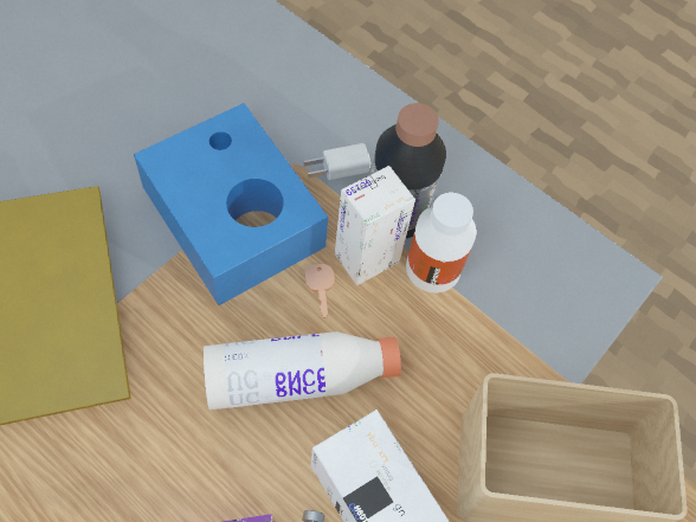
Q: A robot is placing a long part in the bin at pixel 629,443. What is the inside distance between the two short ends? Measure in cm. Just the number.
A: 12.6
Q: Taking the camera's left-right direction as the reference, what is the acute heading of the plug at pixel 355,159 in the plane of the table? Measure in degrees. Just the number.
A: 16
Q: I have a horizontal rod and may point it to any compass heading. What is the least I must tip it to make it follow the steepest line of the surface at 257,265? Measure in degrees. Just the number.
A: 90
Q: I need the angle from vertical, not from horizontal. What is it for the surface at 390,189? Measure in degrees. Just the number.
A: 90
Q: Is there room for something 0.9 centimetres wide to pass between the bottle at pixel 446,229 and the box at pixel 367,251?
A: No
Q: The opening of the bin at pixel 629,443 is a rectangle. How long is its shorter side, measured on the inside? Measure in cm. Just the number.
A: 7.6
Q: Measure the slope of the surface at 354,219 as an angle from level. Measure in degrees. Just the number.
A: 89
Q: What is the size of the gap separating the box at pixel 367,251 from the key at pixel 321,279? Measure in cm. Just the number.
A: 1.0
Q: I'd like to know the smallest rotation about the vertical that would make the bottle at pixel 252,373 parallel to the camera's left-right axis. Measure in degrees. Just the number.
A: 8
